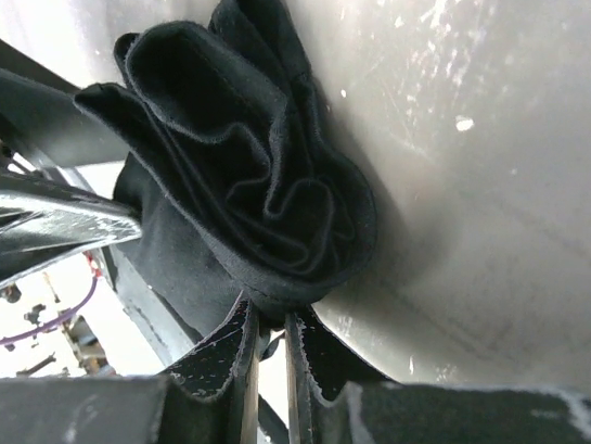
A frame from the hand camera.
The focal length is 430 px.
How far do you reckon the point at <157, 67> is from the point at <298, 180>? [centimeters]
About 4.7 centimeters, straight-line.

I'd like the distance from the camera to the point at <112, 312>. [centimeters]
About 53.9 centimeters from the camera.

Depth to the point at <157, 67>, please. [centimeters]
Somewhere near 10.9 centimeters.

